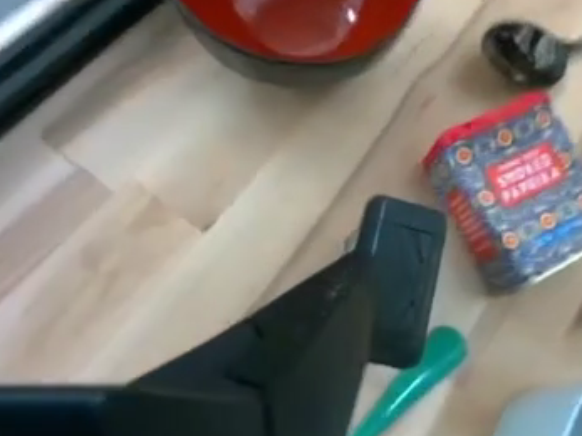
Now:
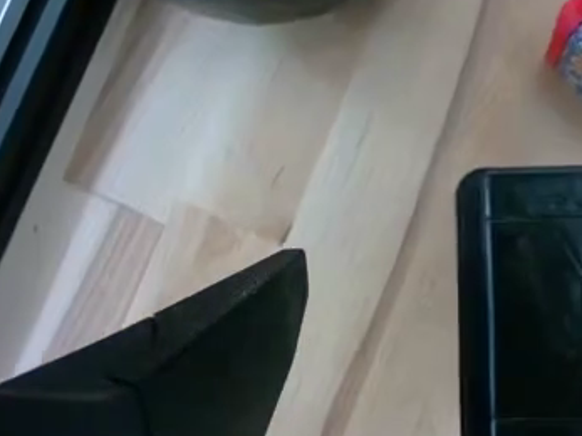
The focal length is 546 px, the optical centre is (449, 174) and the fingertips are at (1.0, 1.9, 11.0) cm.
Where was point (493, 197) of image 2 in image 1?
[386, 211]
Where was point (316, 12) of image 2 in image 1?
[282, 84]
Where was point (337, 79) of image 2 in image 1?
[280, 134]
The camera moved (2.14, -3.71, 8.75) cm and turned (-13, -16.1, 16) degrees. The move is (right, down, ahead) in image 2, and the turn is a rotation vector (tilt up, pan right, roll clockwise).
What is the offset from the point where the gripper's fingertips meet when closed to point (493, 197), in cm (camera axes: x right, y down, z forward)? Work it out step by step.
Match in image 1: (386, 211)
Lens distortion: small
Without the rotation = (386, 211) rotated by (13, 16.1, -16) degrees = (535, 81)
Parallax in y = 81 - 197 = -116 px
Pixels from centre = 81 - 174 = -93 px
Depth = (focal length · move down - pixels from centre · move ahead) / parallax = (546 · (-3.71) - (-93) · 8.75) / (-116) = (-2025.66 - (-813.75)) / (-116) = -1211.91 / (-116) = 10.4 cm
Right of the camera = (x - centre x) · depth / focal length = (493 - 449) · 10.4 / 546 = 0.8 cm
Down from the camera = (y - centre y) · depth / focal length = (197 - 174) · 10.4 / 546 = 0.4 cm
Offset = (right, down, depth) - fingertips = (0.8, 0.4, 10.4) - (1.0, 1.9, 11.0) = (-0.2, -1.5, -0.6) cm
Between the fingers? maybe
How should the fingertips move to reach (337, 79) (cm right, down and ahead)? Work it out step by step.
Match in image 1: (280, 134)
Lens distortion: small
Without the rotation = (280, 134) rotated by (13, 16.1, -16) degrees = (413, 38)
Parallax in x = 413 - 337 = 76 px
Pixels from centre = 413 - 449 = -36 px
Depth = (focal length · move right - pixels from centre · move ahead) / parallax = (546 · 2.14 - (-36) · 8.75) / 76 = (1168.44 - (-315)) / 76 = 1483.44 / 76 = 19.5 cm
Right of the camera = (x - centre x) · depth / focal length = (337 - 449) · 19.5 / 546 = -4.0 cm
Down from the camera = (y - centre y) · depth / focal length = (79 - 174) · 19.5 / 546 = -3.4 cm
Offset = (right, down, depth) - fingertips = (-4.0, -3.4, 19.5) - (1.0, 1.9, 11.0) = (-5.0, -5.3, 8.5) cm
Between the fingers? no
